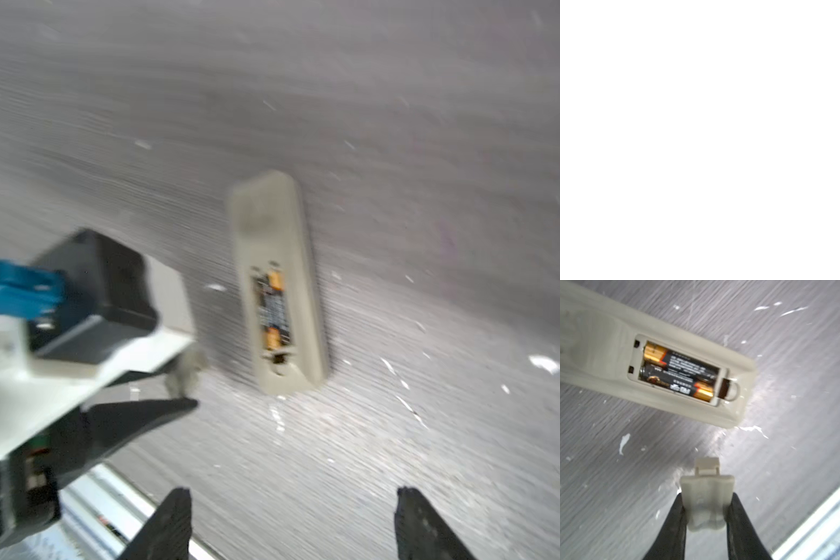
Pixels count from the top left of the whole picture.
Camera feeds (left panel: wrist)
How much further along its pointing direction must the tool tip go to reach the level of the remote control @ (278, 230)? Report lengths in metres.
That'd be 0.160 m.
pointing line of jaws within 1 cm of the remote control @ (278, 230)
No.
